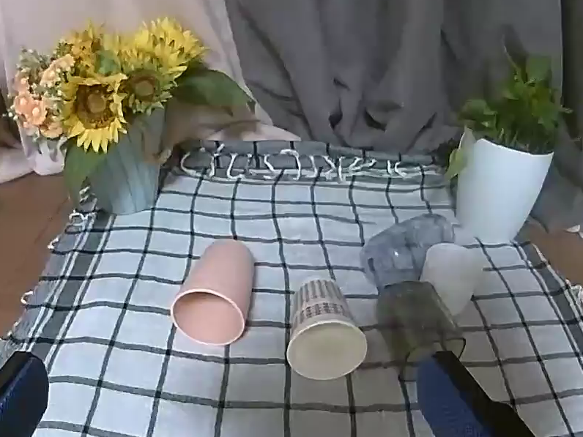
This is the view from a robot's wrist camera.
How long is it, the pink cup at (210, 306) in centimeters?
11.8 centimetres
width of the white cup at (329, 345) in centimeters?
6.5 centimetres
What's the pink cup at (210, 306)'s width in centimeters?
6.6 centimetres
Please report the distance between the lens and the white cup at (329, 345). Answer in centimeters.
40.2 centimetres
